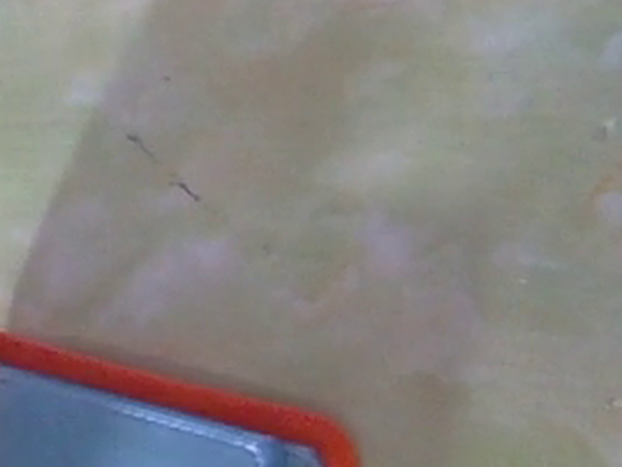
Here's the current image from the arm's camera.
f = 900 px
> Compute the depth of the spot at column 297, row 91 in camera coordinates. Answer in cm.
14 centimetres
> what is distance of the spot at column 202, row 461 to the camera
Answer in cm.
13 centimetres
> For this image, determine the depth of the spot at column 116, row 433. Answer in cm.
14 centimetres
